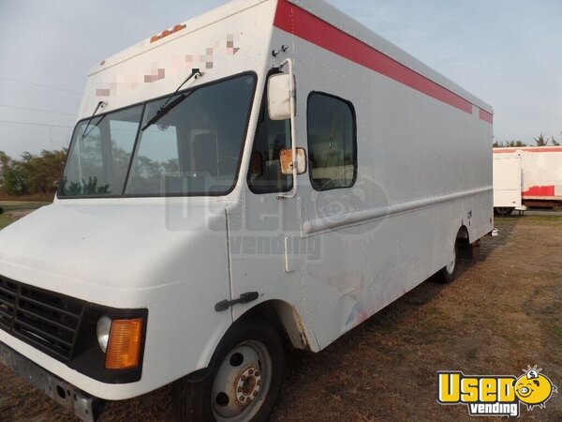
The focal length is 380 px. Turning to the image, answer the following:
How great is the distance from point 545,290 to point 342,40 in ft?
17.5

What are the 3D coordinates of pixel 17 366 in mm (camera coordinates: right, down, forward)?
(-1681, 988, 2412)

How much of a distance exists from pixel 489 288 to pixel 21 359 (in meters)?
6.33

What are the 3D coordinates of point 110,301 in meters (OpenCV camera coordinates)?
(-0.85, 0.45, 1.89)

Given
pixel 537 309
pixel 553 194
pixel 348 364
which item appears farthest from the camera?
pixel 553 194

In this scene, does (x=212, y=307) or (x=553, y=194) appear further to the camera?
(x=553, y=194)

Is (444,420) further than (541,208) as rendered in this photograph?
No

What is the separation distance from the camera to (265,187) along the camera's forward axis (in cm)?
251

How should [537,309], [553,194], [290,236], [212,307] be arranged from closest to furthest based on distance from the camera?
[212,307] < [290,236] < [537,309] < [553,194]

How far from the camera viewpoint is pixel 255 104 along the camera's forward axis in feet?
7.92

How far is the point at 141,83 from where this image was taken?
121 inches

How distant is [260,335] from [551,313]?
174 inches

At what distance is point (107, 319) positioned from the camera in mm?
1958

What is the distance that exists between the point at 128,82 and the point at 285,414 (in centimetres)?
299

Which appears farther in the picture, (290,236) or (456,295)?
(456,295)

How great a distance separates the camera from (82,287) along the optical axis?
2012mm

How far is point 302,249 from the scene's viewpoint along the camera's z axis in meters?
2.81

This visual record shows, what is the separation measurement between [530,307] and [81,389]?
558 cm

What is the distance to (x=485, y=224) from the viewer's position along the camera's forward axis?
7746mm

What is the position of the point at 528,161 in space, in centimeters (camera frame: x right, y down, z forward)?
(1265, -251, 1933)

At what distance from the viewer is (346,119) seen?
332 cm

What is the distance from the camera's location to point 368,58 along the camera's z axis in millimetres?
3623

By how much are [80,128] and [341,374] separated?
3.35m
